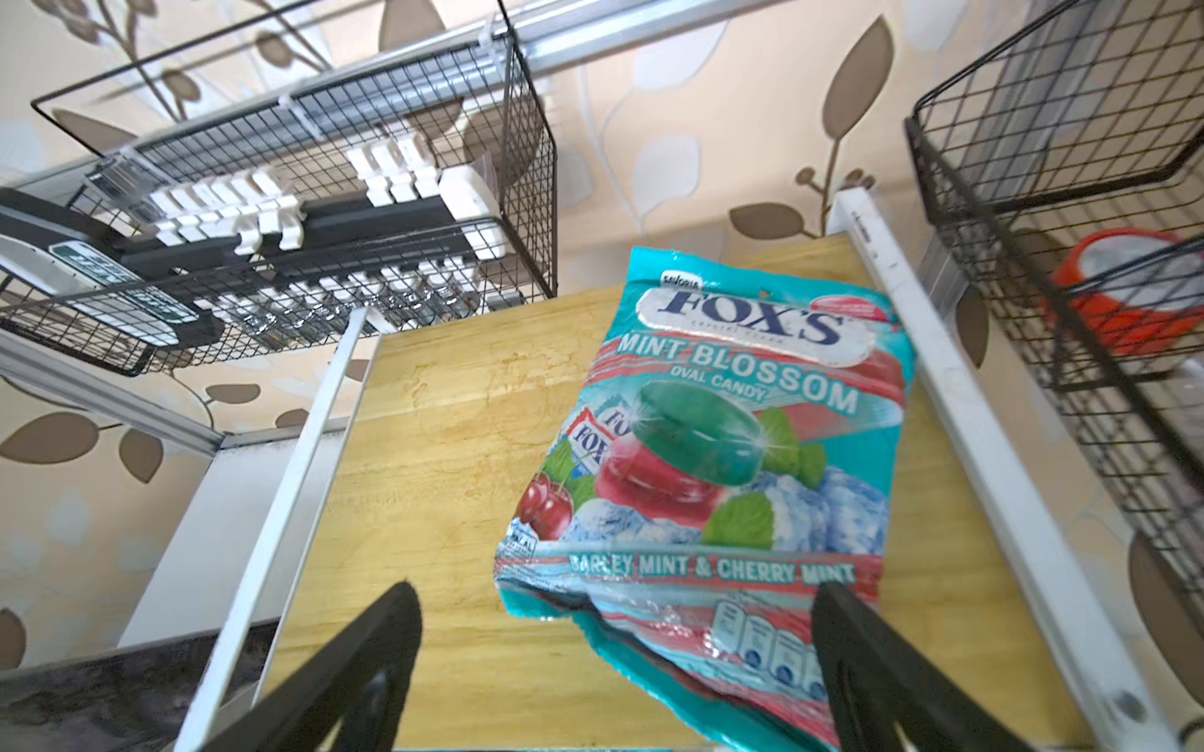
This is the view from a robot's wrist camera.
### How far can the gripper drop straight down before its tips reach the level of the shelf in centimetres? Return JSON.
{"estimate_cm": 7}

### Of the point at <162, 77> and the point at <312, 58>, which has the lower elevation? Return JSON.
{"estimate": "point at <312, 58>"}

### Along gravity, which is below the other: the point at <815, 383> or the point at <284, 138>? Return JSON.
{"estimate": "point at <815, 383>"}

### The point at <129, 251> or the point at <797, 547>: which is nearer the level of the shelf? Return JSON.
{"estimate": "point at <797, 547>"}

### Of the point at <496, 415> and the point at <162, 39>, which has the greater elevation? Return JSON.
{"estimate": "point at <162, 39>"}

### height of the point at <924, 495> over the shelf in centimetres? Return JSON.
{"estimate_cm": 0}

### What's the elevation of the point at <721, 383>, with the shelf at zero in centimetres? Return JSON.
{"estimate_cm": 3}

